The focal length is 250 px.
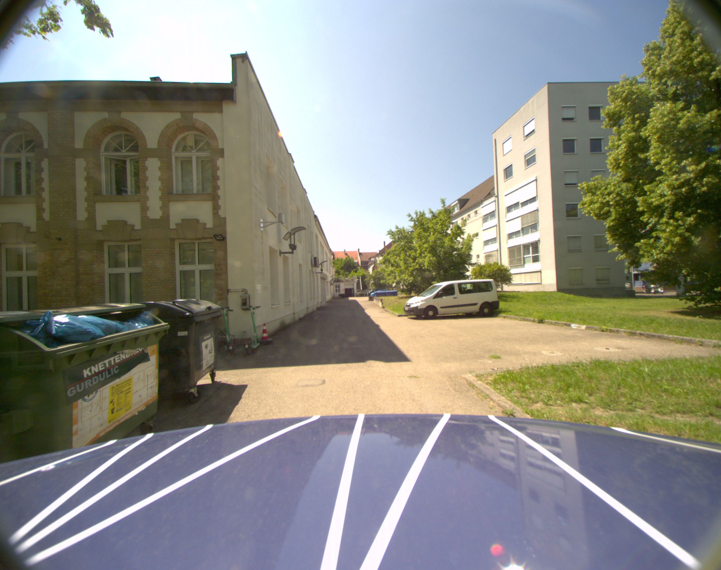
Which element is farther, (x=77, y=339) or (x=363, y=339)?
(x=363, y=339)

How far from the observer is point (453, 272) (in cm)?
1892

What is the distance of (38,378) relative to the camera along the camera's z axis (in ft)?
5.46

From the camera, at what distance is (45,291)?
24.4 feet

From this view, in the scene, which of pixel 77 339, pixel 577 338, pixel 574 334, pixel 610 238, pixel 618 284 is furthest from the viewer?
pixel 618 284

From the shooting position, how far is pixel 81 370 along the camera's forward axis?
1835mm

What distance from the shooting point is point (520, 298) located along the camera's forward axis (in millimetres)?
19348

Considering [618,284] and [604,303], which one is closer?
[604,303]

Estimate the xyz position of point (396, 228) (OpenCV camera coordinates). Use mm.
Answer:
(3139, -5370, 23140)

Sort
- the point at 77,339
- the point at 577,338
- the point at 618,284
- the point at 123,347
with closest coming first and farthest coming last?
1. the point at 77,339
2. the point at 123,347
3. the point at 577,338
4. the point at 618,284

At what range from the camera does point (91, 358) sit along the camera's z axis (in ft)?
6.57

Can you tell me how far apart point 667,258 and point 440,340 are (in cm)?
931

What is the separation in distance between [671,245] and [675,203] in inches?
59.6

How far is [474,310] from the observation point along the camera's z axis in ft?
42.0

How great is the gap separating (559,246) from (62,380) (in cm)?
3019

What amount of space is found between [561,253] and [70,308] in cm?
3173

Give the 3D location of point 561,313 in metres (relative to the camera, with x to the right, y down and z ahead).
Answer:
(9.94, 1.30, 12.63)

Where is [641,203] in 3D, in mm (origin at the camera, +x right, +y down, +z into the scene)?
(10615, -3193, 9627)

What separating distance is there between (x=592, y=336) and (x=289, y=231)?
12.6 metres

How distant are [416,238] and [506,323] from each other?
46.0 feet

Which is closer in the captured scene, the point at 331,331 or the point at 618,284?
the point at 331,331

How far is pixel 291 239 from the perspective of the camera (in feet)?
42.4

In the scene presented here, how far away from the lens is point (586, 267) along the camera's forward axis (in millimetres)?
23630
